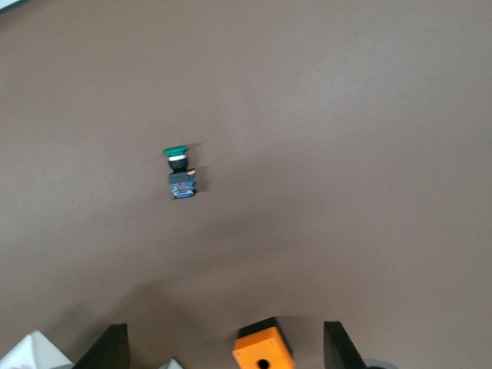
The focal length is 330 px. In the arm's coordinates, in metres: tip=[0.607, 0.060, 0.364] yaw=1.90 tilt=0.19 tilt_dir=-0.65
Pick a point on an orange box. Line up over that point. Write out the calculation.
Orange box: at (262, 355)
Going straight down, the gripper lands at: (275, 193)
Gap right in the image: about -0.016 m
Gap up in the image: about -0.249 m
Image right, in the arm's axes = (cos(yaw), sin(yaw)) = (cos(1.90), sin(1.90)) = (-0.323, 0.946)
Image up, in the arm's axes = (-sin(yaw), cos(yaw)) = (-0.946, -0.323)
Move = gap right * image right + gap up * image up = -0.016 * (-0.323, 0.946) + (-0.249) * (-0.946, -0.323) = (0.241, 0.065) m
Target = tip + move = (0.607, 0.060) + (0.241, 0.065) = (0.848, 0.125) m
Length of the move = sqrt(0.241^2 + 0.065^2) = 0.250 m
Lined up already (within 0.02 m)? 0.250 >= 0.02, so no
